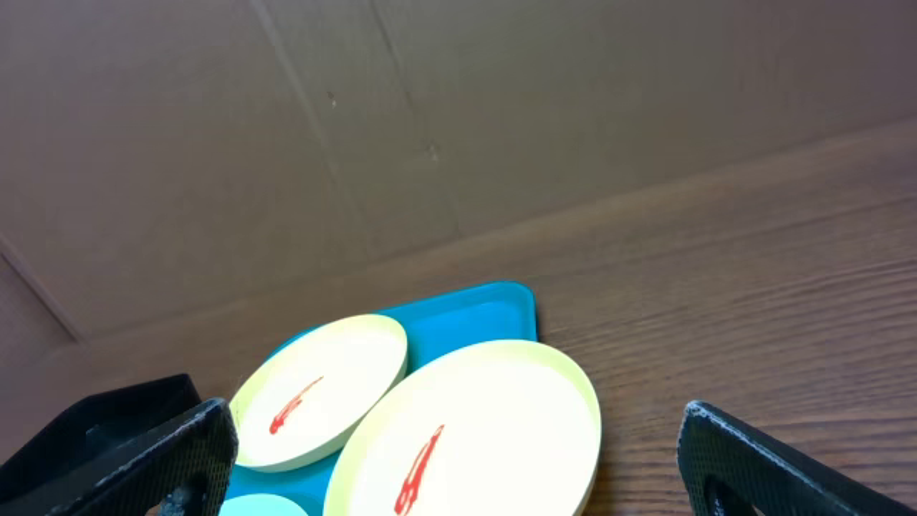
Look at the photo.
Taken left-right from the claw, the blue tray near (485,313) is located 2.8 centimeters to the right.
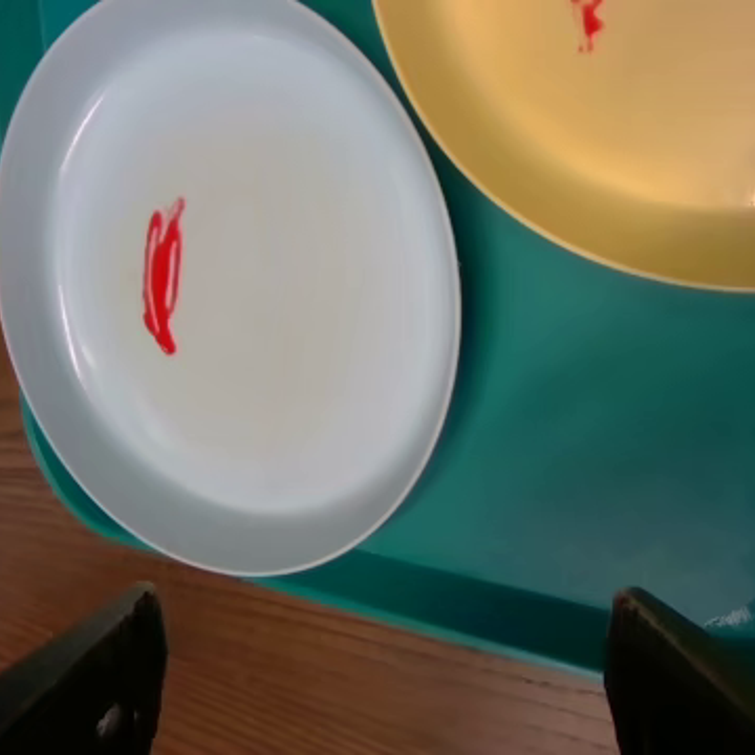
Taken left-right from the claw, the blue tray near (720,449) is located 8.6 centimeters to the right.
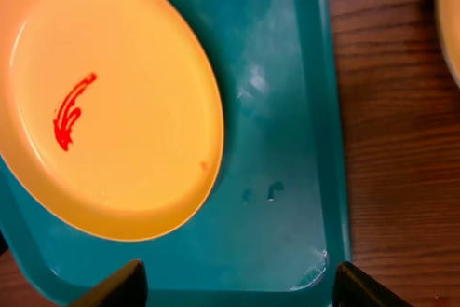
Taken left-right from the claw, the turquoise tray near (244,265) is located 0.4 centimeters to the right.
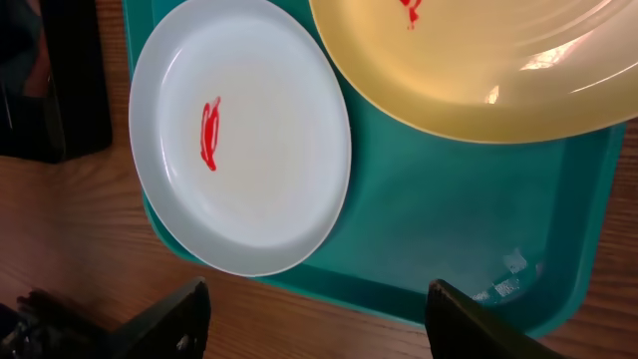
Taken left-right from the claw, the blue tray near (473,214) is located 8.5 centimeters to the right.
